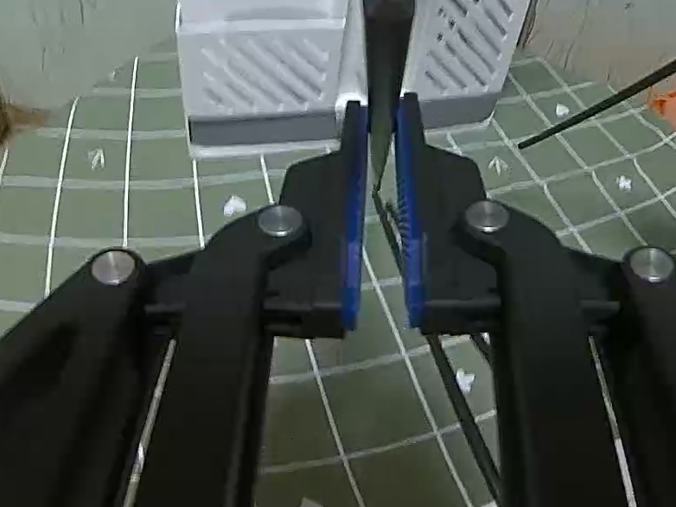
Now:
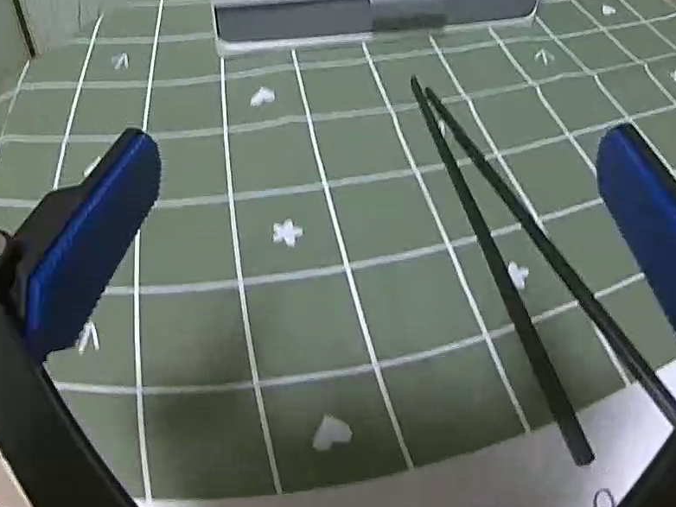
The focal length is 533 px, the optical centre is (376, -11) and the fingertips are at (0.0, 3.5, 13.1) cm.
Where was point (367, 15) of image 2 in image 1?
[333, 125]
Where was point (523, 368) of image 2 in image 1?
[467, 458]
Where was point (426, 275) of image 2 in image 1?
[385, 381]
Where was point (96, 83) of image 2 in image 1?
[75, 181]
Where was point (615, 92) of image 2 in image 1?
[562, 202]
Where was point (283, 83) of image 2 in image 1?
[253, 192]
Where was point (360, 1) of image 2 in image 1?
[326, 115]
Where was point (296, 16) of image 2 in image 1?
[265, 127]
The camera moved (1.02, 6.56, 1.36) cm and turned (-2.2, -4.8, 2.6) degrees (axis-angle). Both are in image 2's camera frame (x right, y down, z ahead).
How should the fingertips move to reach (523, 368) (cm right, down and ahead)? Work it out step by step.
Match in image 1: (467, 458)
Lens distortion: too large to triangulate
Estimated depth ~ 17.3 cm
Right of the camera ~ 6.1 cm
Down from the camera ~ 15.7 cm
Offset = (right, down, depth) - fingertips = (6.1, 15.7, 17.3) - (0.0, 3.5, 13.1) = (6.1, 12.2, 4.2) cm
Between the fingers? no
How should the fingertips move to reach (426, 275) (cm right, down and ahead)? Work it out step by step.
Match in image 1: (385, 381)
Lens distortion: too large to triangulate
Estimated depth ~ 21.5 cm
Right of the camera ~ 2.3 cm
Down from the camera ~ 12.9 cm
Offset = (right, down, depth) - fingertips = (2.3, 12.9, 21.5) - (0.0, 3.5, 13.1) = (2.3, 9.4, 8.4) cm
Between the fingers? no
